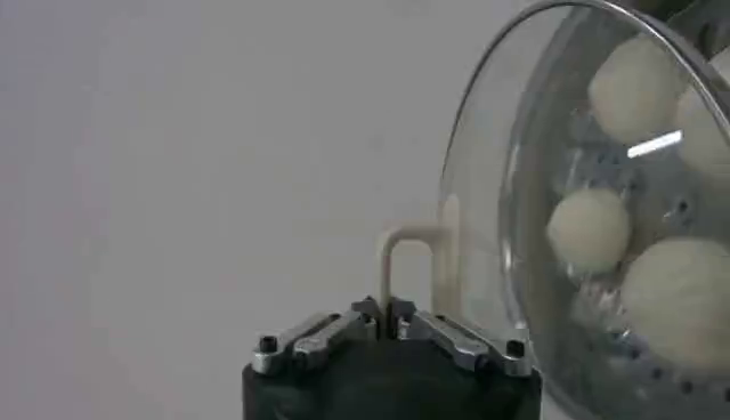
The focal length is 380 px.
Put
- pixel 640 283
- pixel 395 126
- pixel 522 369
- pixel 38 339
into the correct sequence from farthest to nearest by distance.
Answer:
pixel 395 126 > pixel 38 339 > pixel 640 283 > pixel 522 369

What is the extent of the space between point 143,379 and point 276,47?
50.5 cm

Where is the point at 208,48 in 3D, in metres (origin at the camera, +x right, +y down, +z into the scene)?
(-0.238, -0.250, 0.577)

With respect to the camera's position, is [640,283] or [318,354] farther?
[640,283]

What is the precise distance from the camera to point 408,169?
1.918 feet

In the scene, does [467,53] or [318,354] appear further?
[467,53]

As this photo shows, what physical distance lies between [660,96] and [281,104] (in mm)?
466

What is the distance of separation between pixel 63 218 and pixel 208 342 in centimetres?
25.0

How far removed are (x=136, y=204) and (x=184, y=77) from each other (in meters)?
0.203

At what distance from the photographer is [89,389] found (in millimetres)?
446

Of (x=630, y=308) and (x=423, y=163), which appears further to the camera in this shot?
(x=423, y=163)

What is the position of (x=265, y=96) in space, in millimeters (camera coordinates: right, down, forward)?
(-149, -174, 574)

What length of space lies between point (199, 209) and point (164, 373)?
0.690ft

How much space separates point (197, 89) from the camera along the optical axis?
22.00 inches

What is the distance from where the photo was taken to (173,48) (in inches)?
22.35

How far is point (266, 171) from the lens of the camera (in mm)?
544

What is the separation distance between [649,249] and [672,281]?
0.034 metres

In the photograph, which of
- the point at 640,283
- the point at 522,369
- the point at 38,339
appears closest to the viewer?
the point at 522,369

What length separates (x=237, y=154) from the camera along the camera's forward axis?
0.544 meters

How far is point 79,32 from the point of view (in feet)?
1.798

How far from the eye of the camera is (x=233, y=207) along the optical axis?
20.56 inches

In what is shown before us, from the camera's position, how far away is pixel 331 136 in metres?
0.576

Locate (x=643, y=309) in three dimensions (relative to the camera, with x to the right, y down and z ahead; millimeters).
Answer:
(171, 60, 226)
